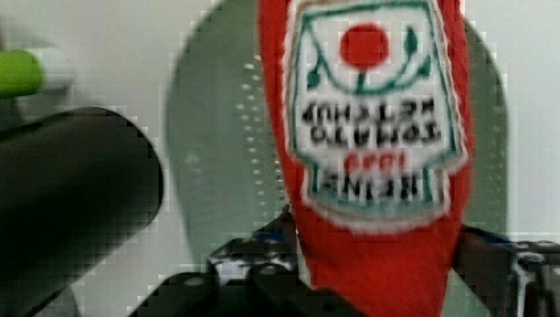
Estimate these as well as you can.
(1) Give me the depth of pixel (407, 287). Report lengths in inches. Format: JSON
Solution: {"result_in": 5}
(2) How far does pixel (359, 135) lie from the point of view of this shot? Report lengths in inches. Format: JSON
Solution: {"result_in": 5}
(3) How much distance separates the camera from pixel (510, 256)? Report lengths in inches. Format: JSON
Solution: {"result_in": 5}
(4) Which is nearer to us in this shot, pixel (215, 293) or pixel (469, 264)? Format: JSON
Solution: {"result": "pixel (215, 293)"}
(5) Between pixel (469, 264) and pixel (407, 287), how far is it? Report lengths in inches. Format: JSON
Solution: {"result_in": 1}
